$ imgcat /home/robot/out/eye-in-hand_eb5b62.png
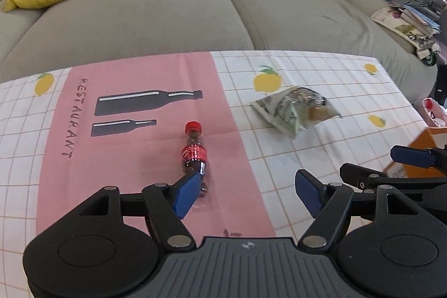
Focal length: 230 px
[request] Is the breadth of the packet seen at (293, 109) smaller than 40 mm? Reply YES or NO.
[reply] NO
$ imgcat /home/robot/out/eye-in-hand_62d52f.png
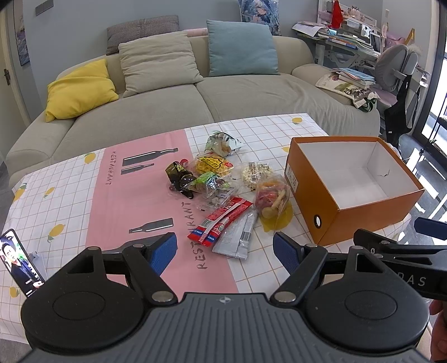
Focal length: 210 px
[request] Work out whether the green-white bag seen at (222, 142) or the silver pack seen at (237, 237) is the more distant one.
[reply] The more distant is the green-white bag.
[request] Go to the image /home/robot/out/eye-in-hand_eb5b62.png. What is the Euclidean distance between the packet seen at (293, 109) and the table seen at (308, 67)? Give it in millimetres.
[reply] 222 mm
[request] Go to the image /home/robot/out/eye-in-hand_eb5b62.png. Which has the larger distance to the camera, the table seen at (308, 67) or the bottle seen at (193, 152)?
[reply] The table is deeper.
